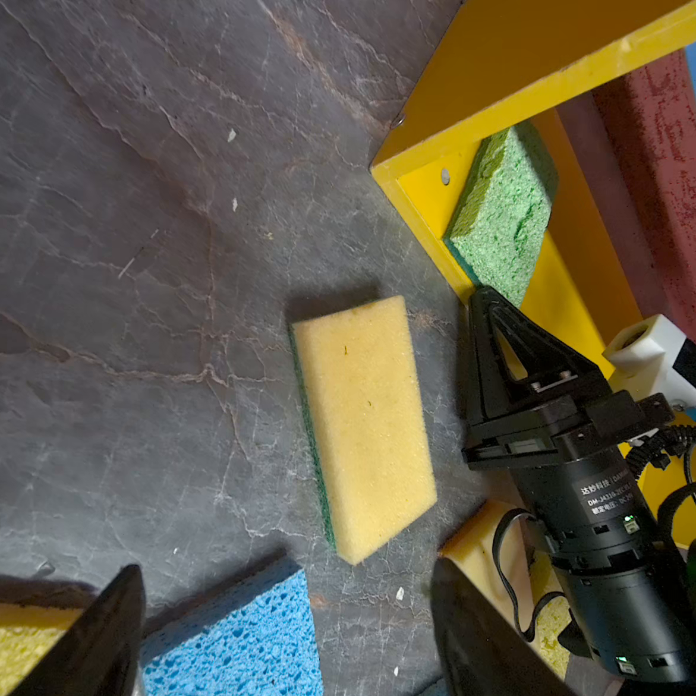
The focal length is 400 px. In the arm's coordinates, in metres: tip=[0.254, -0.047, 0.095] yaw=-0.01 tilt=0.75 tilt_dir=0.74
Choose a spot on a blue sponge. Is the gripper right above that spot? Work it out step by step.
Blue sponge: pixel (235, 657)
Where the gripper would land: (163, 489)
Offset right in the picture ≈ 0.026 m
Offset up in the picture ≈ -0.068 m
Picture right, in the arm's axes = (cos(yaw), sin(yaw)) = (cos(-0.01), sin(-0.01)) = (1.000, -0.010)
Picture up, in the arm's axes = (-sin(yaw), cos(yaw)) = (0.010, 1.000)
Move = offset right × picture right + offset up × picture up = 0.026 × (1.000, -0.010) + (-0.068) × (0.010, 1.000) = (0.025, -0.068) m
Target = tip + move = (0.254, -0.047) + (0.025, -0.068) = (0.279, -0.115) m
Distance to move = √(0.025² + (-0.068)²) = 0.072 m
Lined up (within 0.02 m)? 0.072 ≥ 0.02, so no
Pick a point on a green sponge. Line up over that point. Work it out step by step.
Green sponge: pixel (500, 219)
Where the gripper would land: (163, 489)
Offset right in the picture ≈ 0.204 m
Offset up in the picture ≈ 0.134 m
Picture right, in the arm's axes = (cos(yaw), sin(yaw)) = (cos(-0.01), sin(-0.01)) = (1.000, -0.010)
Picture up, in the arm's axes = (-sin(yaw), cos(yaw)) = (0.010, 1.000)
Move = offset right × picture right + offset up × picture up = 0.204 × (1.000, -0.010) + 0.134 × (0.010, 1.000) = (0.205, 0.132) m
Target = tip + move = (0.254, -0.047) + (0.205, 0.132) = (0.459, 0.085) m
Distance to move = √(0.205² + 0.132²) = 0.244 m
Lined up to begin with (within 0.02 m)? 0.244 ≥ 0.02, so no
